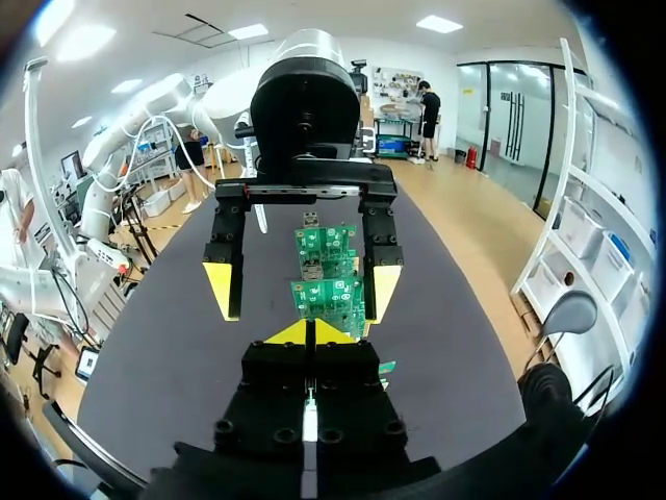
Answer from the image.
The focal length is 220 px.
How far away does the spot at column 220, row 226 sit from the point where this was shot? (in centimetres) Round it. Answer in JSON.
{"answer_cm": 14}
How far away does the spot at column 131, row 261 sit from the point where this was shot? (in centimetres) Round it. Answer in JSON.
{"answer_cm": 161}
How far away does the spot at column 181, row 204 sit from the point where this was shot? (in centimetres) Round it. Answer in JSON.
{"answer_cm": 260}
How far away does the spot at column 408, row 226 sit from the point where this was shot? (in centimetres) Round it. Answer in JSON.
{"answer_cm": 49}
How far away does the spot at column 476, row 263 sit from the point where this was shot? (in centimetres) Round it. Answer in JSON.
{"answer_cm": 136}
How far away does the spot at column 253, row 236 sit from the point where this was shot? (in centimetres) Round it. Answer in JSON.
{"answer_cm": 49}
